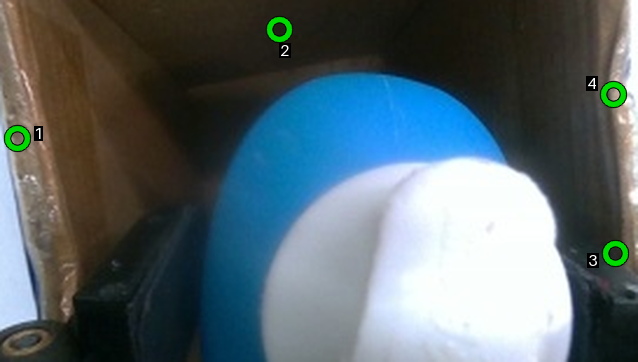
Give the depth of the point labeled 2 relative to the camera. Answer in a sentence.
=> The point labeled 2 is at a depth of 0.175 metres.
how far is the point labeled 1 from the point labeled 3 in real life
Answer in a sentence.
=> The vector from the point labeled 3 to the point labeled 1 has a length of 0.094 metres.
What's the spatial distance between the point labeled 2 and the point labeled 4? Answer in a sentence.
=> Going straight from the point labeled 2 to the point labeled 4 covers 0.114 metres.
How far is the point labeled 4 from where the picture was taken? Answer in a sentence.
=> The estimated depth of the point labeled 4 from the camera is 0.086 metres.
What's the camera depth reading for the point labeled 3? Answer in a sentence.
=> Relative to the camera, the point labeled 3 sits at a depth of 0.077 metres.
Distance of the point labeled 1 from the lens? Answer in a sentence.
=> The point labeled 1 lies at roughly 0.079 metres from the camera.
